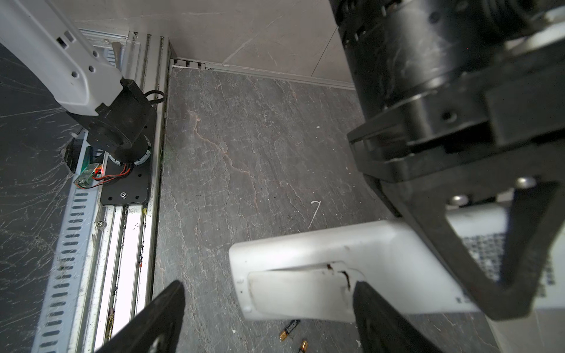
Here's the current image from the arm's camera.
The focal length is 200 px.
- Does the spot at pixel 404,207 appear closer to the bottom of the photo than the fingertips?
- No
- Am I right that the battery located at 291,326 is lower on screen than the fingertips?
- Yes
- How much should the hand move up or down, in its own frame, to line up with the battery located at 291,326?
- Down: 28.4 cm
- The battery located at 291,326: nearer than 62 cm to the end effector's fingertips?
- Yes
